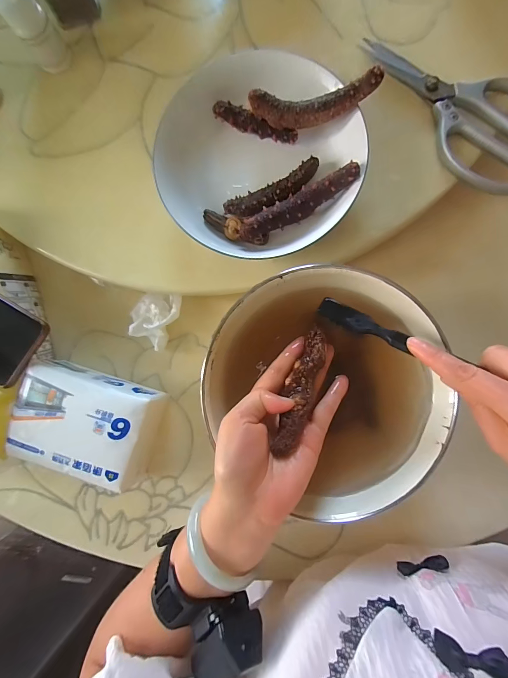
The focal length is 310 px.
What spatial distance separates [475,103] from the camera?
28.5cm

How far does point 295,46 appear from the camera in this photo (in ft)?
1.06

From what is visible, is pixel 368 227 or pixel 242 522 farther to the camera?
pixel 368 227

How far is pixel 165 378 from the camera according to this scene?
1.158 feet

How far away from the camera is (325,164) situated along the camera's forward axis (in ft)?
0.95

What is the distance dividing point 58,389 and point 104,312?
14.1 centimetres

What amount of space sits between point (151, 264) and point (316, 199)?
181 mm

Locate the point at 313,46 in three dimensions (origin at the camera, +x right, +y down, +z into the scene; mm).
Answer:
(61, -295, 318)

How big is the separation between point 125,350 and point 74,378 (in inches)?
2.44

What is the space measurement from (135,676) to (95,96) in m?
0.52

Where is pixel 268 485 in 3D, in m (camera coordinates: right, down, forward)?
(0.010, 0.104, 0.220)

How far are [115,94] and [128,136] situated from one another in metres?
0.05

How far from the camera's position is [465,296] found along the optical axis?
1.043 feet

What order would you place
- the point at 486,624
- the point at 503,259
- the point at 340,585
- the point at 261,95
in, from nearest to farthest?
the point at 486,624 < the point at 340,585 < the point at 261,95 < the point at 503,259

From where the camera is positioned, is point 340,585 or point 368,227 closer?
point 340,585

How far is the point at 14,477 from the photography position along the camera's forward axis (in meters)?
0.36

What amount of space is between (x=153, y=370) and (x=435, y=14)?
45.8 centimetres

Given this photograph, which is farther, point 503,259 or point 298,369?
point 503,259

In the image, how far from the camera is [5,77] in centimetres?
34.9

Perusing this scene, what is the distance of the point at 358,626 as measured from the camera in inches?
7.13

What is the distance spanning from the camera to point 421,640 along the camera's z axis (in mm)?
175

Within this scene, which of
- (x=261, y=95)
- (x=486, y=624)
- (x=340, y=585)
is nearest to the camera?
(x=486, y=624)

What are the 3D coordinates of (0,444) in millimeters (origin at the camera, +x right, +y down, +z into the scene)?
(-242, 101, 305)
